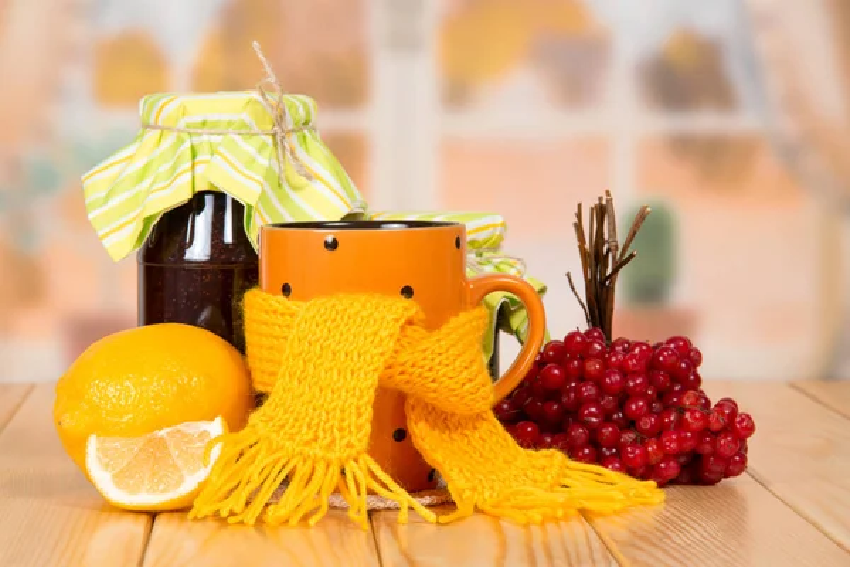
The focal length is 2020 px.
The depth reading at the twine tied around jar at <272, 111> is 0.915 metres.
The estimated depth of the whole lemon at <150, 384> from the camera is 0.833 metres.
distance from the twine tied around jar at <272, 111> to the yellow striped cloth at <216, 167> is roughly 0.039 metres
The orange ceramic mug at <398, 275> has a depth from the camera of 0.822 metres.
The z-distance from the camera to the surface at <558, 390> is 0.883 metres.
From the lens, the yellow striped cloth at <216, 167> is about 0.899 metres away.
